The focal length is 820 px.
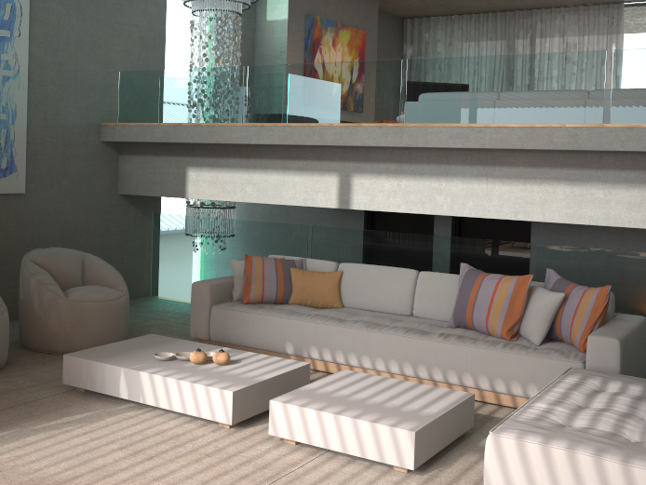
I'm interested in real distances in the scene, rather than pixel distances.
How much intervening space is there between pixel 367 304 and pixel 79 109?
373cm

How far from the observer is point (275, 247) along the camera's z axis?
8579 millimetres

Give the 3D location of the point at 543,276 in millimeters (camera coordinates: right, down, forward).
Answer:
(1890, 282, 7225)

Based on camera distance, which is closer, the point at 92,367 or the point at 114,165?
the point at 92,367

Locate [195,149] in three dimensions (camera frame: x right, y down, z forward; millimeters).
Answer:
(-1321, -959, 8390)

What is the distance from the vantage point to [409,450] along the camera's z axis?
437 centimetres

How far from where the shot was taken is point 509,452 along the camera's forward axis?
3.87 m

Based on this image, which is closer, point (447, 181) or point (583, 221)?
point (583, 221)

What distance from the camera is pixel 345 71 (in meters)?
7.36

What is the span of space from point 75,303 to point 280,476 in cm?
299

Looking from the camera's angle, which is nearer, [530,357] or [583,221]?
[530,357]

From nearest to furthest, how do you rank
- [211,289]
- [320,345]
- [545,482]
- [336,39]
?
[545,482] → [320,345] → [211,289] → [336,39]

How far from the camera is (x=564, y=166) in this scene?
21.5 feet

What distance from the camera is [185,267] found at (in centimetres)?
920

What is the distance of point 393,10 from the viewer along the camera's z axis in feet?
46.5

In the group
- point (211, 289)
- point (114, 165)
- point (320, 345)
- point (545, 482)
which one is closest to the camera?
point (545, 482)

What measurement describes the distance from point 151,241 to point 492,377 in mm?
5005

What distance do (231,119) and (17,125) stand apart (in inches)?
80.5

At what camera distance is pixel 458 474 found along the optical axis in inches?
176

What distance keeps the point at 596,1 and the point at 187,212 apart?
25.0 feet

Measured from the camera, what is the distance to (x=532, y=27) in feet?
45.0

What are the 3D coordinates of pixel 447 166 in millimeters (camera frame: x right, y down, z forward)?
(1056, -653, 7043)

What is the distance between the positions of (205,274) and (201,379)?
3973 mm
